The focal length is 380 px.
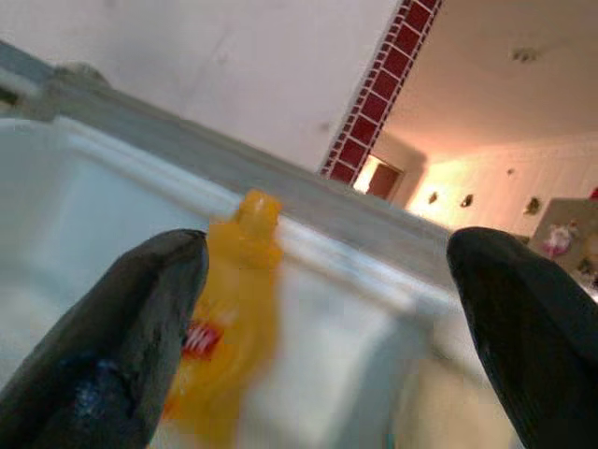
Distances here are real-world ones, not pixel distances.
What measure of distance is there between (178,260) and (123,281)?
13 millimetres

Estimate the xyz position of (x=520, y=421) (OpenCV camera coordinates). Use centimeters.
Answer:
(4.2, 3.8, 7.1)

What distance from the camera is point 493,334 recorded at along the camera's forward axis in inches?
3.06

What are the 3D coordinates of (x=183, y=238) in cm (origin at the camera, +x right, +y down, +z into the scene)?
(-2.8, 0.4, 9.1)

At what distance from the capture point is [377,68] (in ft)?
2.473

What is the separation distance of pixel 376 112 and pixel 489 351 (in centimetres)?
73.2

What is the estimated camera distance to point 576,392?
59mm

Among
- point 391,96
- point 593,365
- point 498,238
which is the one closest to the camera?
point 593,365

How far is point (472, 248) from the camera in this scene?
0.089 metres

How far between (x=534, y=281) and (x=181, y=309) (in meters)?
0.071

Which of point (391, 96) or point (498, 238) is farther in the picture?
point (391, 96)

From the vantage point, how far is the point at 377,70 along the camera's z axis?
2.473 ft

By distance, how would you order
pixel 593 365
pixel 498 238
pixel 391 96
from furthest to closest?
1. pixel 391 96
2. pixel 498 238
3. pixel 593 365

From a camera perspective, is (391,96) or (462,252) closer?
(462,252)

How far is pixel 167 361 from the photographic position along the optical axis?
0.076m

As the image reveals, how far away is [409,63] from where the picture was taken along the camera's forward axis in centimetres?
76.3

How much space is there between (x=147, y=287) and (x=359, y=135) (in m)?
0.732

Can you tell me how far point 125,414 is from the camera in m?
0.060

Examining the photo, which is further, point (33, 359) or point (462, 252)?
point (462, 252)

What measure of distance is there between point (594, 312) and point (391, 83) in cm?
76.8

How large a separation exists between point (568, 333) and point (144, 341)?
0.070 m

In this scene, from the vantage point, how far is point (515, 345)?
0.071 metres

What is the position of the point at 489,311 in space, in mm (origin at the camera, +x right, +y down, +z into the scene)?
(40, 20, 79)
